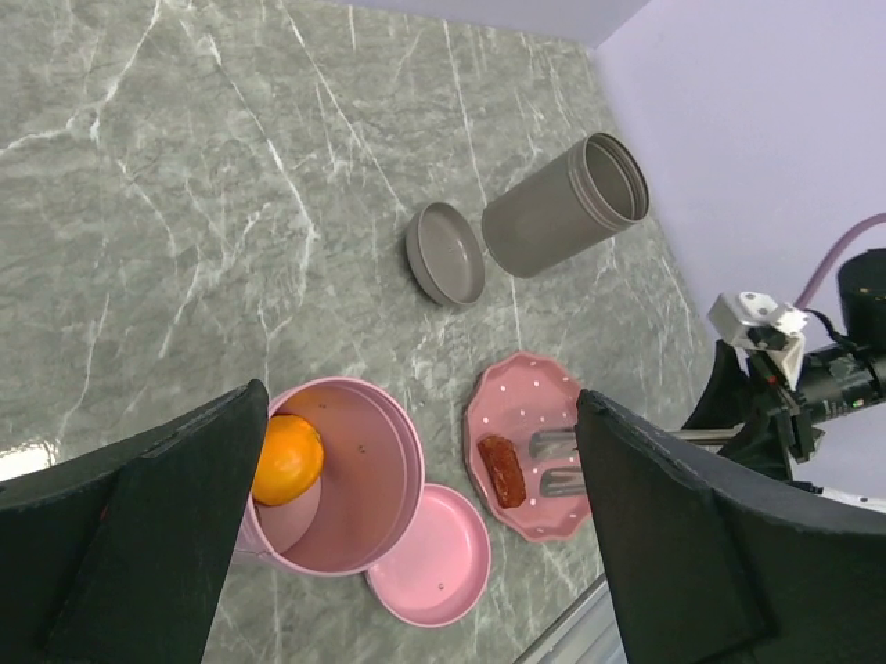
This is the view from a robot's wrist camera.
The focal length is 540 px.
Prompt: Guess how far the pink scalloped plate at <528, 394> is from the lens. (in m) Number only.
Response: 0.595

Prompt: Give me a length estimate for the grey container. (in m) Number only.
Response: 0.183

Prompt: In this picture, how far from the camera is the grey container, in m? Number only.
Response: 0.525

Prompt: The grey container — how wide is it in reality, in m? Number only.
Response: 0.095

